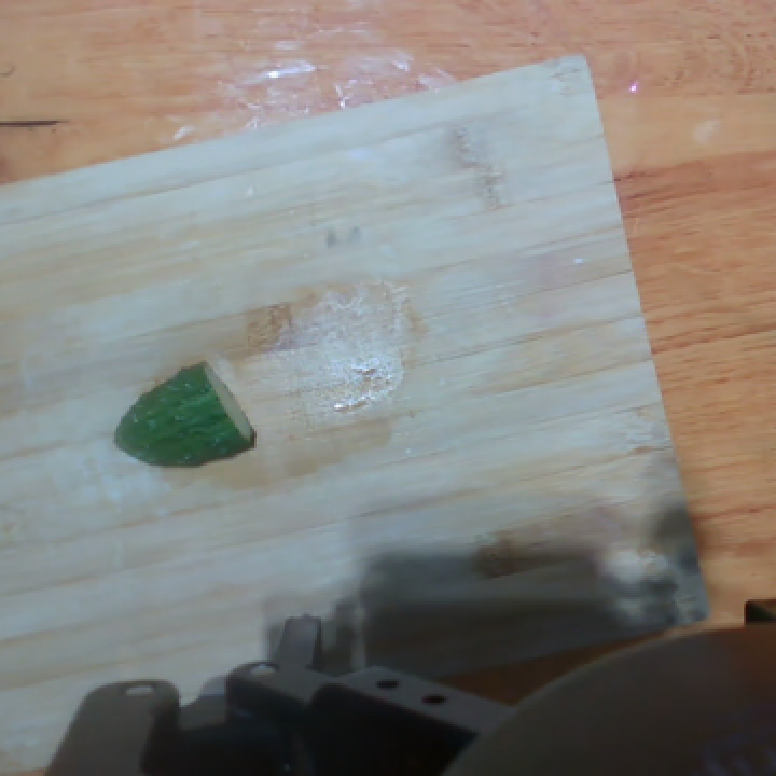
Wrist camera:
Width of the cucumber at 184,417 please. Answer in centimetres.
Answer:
The cucumber at 184,417: about 4.6 centimetres.
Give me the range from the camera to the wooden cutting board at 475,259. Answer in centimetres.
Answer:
The depth is 40.8 centimetres.
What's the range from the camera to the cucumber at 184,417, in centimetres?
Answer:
Close to 37.4 centimetres.
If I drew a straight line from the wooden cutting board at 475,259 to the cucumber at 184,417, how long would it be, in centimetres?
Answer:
It comes to 13.7 centimetres.
